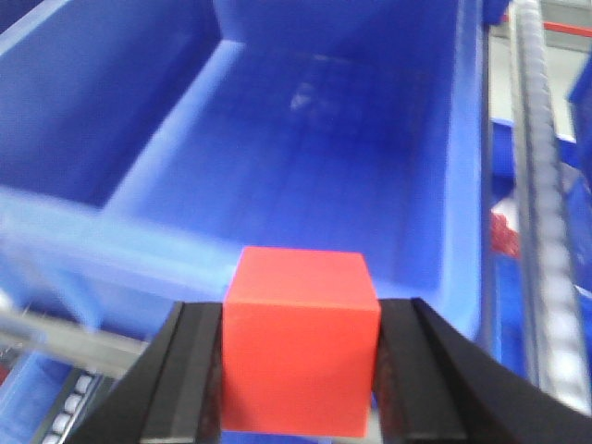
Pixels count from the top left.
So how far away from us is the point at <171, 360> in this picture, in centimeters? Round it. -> 9 cm.
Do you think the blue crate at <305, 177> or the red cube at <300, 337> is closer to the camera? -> The red cube.
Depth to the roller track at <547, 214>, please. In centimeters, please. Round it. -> 49 cm.
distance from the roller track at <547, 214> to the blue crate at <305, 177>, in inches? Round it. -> 10 in.
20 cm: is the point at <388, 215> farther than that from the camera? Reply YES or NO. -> YES.
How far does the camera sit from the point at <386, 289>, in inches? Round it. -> 9 in.
